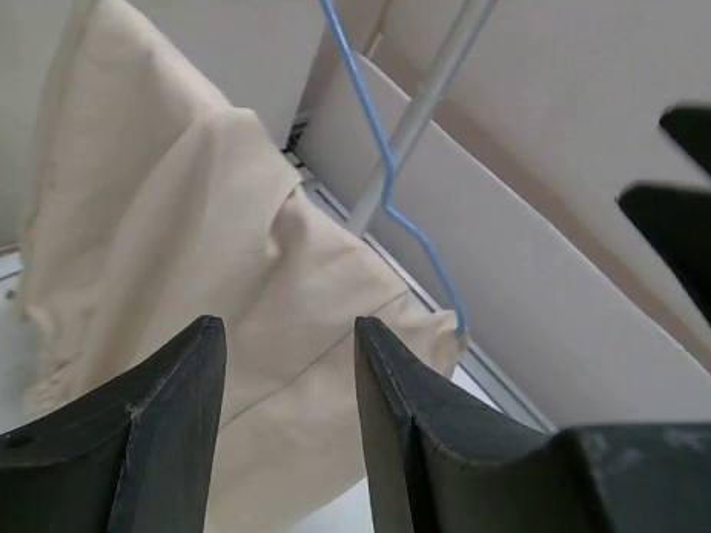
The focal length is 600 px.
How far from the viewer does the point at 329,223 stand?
0.29 m

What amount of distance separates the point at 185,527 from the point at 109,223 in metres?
0.27

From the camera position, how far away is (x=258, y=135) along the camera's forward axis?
11.65 inches

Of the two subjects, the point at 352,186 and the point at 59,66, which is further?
the point at 352,186

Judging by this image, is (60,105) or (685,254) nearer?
(685,254)

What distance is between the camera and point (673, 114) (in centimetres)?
27.0

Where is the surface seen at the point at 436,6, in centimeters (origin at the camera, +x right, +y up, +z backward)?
(9.3, 30.0, -69.9)

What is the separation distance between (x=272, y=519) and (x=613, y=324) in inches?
18.09

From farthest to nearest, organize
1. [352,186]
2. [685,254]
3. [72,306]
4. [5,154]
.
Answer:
[352,186] > [5,154] > [72,306] > [685,254]

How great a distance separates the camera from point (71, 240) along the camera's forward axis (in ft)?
1.10

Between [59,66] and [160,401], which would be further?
[59,66]

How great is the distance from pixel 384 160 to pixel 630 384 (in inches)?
14.06

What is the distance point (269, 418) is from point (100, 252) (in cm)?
14.1

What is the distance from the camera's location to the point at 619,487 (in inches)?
1.31

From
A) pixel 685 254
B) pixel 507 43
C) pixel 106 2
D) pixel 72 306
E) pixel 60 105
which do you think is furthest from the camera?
pixel 507 43

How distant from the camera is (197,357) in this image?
0.367ft

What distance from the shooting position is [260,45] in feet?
2.03

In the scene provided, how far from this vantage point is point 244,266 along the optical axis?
28.5 centimetres

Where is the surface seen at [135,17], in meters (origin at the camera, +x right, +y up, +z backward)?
(-0.110, 0.125, -0.292)

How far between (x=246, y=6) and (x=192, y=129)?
335 mm

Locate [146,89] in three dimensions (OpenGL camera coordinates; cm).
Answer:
(-10.6, 8.9, -29.5)

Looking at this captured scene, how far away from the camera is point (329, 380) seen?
0.955 ft

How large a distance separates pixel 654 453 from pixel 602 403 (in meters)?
0.71
